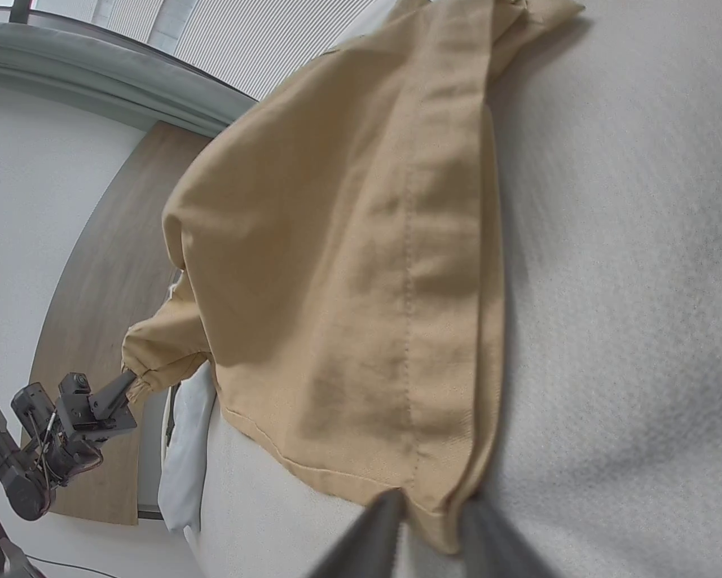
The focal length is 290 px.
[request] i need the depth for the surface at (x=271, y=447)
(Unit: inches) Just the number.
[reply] 6
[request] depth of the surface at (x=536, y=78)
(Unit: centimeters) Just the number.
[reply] 8
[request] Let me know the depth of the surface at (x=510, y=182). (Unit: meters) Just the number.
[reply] 0.08
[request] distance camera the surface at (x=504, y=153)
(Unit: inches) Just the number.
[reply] 3
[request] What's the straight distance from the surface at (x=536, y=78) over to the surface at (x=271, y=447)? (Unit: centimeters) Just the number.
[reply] 21
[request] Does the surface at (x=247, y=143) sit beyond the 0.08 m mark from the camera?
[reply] Yes.
